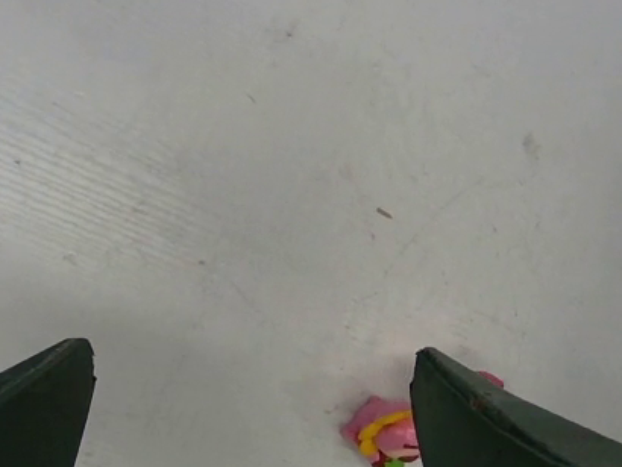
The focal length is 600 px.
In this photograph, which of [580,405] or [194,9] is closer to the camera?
[194,9]

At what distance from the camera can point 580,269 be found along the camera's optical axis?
462mm

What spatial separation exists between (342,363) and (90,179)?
0.188 m

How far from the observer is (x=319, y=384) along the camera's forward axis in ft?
1.216

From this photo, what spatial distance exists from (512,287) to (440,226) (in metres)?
0.076

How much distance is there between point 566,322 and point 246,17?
31.6 centimetres

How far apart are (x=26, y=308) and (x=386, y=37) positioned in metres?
0.271

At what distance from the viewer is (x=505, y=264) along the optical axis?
0.432 metres

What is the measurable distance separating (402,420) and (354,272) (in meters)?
0.097

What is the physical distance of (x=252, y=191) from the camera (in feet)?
1.163

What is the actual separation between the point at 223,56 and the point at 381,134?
0.111 metres

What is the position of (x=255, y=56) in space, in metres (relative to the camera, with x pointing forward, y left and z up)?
(0.356, 0.033, 0.102)

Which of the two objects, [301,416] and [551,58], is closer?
[301,416]

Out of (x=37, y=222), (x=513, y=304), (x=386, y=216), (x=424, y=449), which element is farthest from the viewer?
(x=513, y=304)

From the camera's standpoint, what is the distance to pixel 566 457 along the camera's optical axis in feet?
0.261

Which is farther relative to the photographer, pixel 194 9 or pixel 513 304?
pixel 513 304

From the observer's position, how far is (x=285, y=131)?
364 millimetres

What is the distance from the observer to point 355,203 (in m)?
0.383

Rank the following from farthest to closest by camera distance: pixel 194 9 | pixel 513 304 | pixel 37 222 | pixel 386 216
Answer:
pixel 513 304
pixel 386 216
pixel 194 9
pixel 37 222

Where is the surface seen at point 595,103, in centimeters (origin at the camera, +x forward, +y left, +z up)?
(46.7, -21.1, 9.6)

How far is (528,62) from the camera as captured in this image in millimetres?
440

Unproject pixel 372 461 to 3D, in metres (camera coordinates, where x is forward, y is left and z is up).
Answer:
(0.364, -0.038, -0.142)

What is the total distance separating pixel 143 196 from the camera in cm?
32.8
